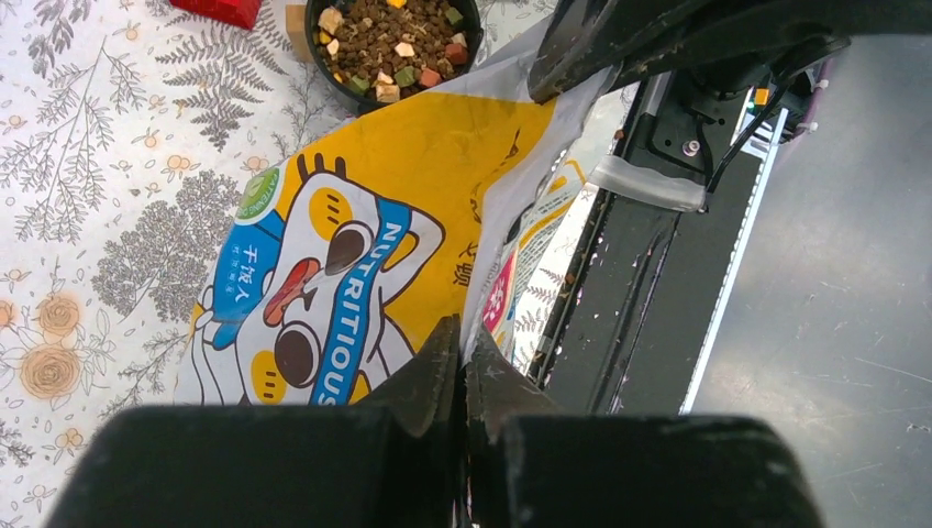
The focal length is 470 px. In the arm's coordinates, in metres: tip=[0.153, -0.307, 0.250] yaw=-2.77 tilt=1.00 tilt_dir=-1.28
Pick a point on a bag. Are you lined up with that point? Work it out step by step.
Bag: pixel (367, 250)
Spot straight below the gripper: (427, 327)
Offset right in the image ≈ -0.033 m
Offset up in the image ≈ 0.031 m
Image right, in the arm's axes = (cos(yaw), sin(yaw)) = (cos(-2.77), sin(-2.77)) = (-0.932, -0.363)
Image up, in the arm's axes = (-sin(yaw), cos(yaw)) = (0.363, -0.932)
Move = offset right * image right + offset up * image up = -0.033 * (-0.932, -0.363) + 0.031 * (0.363, -0.932) = (0.042, -0.017) m
New position = tip + move = (0.153, -0.307) + (0.042, -0.017) = (0.195, -0.324) m
Length of the move = sqrt(0.042^2 + (-0.017)^2) = 0.045 m
Lined up (within 0.02 m)? 0.045 >= 0.02, so no
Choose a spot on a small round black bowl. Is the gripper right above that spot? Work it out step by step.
Small round black bowl: pixel (347, 99)
Spot straight below the gripper: (427, 327)
Offset right in the image ≈ -0.063 m
Offset up in the image ≈ 0.171 m
Image right, in the arm's axes = (cos(yaw), sin(yaw)) = (cos(-2.77), sin(-2.77)) = (-0.932, -0.363)
Image up, in the arm's axes = (-sin(yaw), cos(yaw)) = (0.363, -0.932)
Move = offset right * image right + offset up * image up = -0.063 * (-0.932, -0.363) + 0.171 * (0.363, -0.932) = (0.121, -0.137) m
New position = tip + move = (0.153, -0.307) + (0.121, -0.137) = (0.274, -0.444) m
Length of the move = sqrt(0.121^2 + (-0.137)^2) = 0.183 m
Lined up (within 0.02 m)? 0.183 >= 0.02, so no
